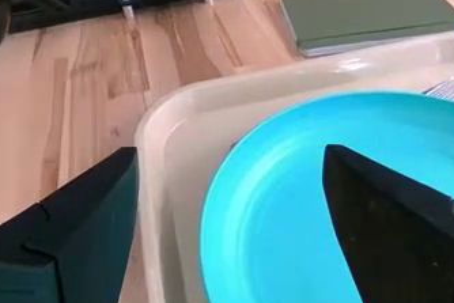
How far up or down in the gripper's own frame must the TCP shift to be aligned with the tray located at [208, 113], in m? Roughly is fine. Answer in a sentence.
The up/down offset of the tray located at [208, 113] from the tool axis, in the gripper's own frame, is 0.11 meters down.
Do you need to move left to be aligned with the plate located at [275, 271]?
no
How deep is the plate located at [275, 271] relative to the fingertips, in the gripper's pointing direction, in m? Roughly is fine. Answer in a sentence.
Measured along the approach axis, the fingertips are short of the plate located at [275, 271] by 0.12 meters.
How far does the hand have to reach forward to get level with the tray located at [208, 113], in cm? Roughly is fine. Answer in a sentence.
The fingertips would draw even with the tray located at [208, 113] after a forward move of 27 centimeters.
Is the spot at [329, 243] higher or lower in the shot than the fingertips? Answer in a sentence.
The spot at [329, 243] is lower in the shot.
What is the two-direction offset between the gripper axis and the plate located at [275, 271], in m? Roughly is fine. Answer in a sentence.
The alignment correction needed for the plate located at [275, 271] in the gripper's frame is 0.04 meters to the right and 0.15 meters down.
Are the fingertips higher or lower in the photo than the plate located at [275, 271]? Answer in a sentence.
In the photo, the fingertips appear higher than the plate located at [275, 271].
